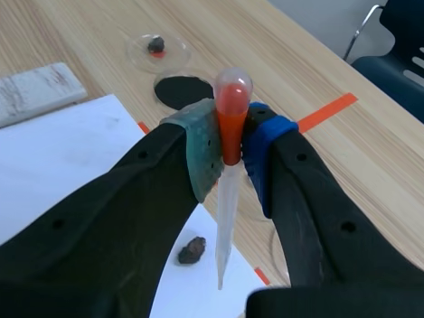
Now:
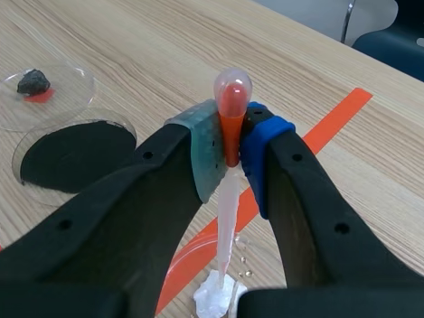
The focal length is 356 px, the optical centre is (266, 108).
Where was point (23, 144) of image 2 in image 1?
[153, 81]
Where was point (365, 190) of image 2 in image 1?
[341, 148]
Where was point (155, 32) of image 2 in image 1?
[225, 27]
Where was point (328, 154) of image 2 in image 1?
[324, 128]
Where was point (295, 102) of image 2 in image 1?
[309, 92]
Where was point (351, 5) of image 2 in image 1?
[358, 32]
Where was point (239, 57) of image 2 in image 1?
[278, 56]
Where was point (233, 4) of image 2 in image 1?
[277, 18]
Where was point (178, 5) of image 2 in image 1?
[240, 11]
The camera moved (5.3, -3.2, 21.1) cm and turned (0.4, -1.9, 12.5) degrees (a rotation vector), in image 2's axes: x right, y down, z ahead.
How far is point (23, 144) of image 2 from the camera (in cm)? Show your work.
Match in image 1: (153, 81)
Lens distortion: small
With the camera's turn undone = (153, 81) rotated by (-0.4, 1.9, -12.5) degrees = (163, 107)
Parallax in x = 163 - 23 = 140 px
Pixels from centre = 163 - 266 = -103 px
Depth = (focal length * move right - pixels from centre * move ahead) / parallax = (356 * 5.3 - (-103) * 21.1) / 140 = (1886.8 - (-2173.3)) / 140 = 4060.1 / 140 = 29.0 cm
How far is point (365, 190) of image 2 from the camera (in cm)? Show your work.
Match in image 1: (341, 148)
Lens distortion: small
With the camera's turn undone = (341, 148) rotated by (-0.4, 1.9, -12.5) degrees = (361, 132)
Parallax in y = 132 - 190 = -58 px
Pixels from centre = 132 - 108 = 24 px
Depth = (focal length * move down - pixels from centre * move ahead) / parallax = (356 * (-3.2) - 24 * 21.1) / (-58) = (-1139.2 - 506.4) / (-58) = -1645.6 / (-58) = 28.4 cm
